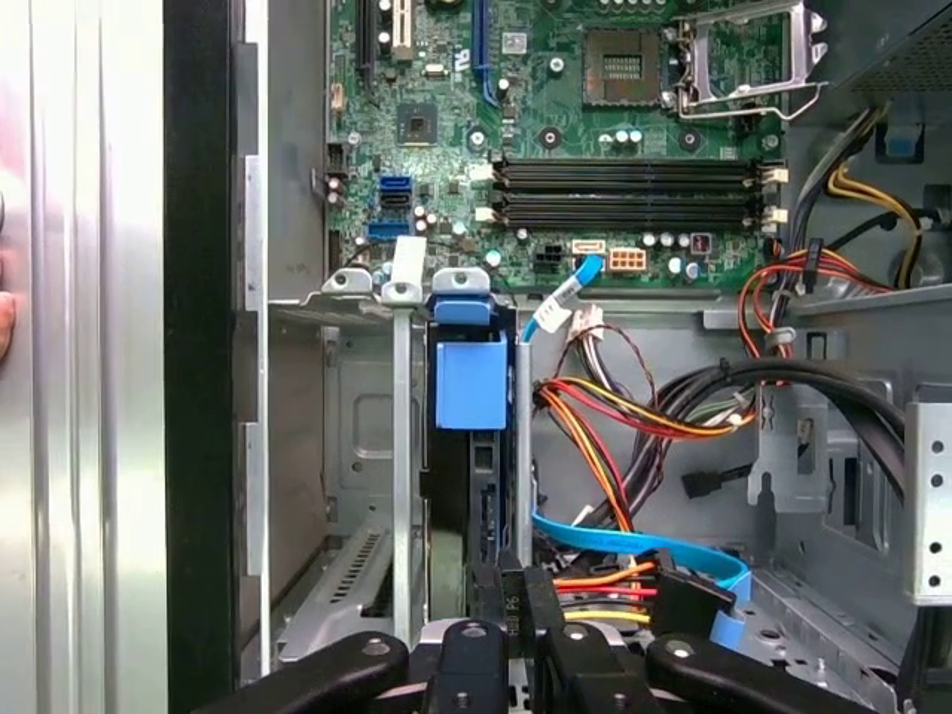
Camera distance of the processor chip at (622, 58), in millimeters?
Relative to the camera, the processor chip at (622, 58) sits at a depth of 314 millimeters.

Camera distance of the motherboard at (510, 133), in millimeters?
Relative to the camera, the motherboard at (510, 133) sits at a depth of 316 millimeters.

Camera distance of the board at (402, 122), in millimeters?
Relative to the camera, the board at (402, 122) sits at a depth of 315 millimeters.

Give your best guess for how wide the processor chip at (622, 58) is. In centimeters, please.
The processor chip at (622, 58) is roughly 4.1 centimeters across.

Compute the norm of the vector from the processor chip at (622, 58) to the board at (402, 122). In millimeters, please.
Going straight from the processor chip at (622, 58) to the board at (402, 122) covers 123 millimeters.

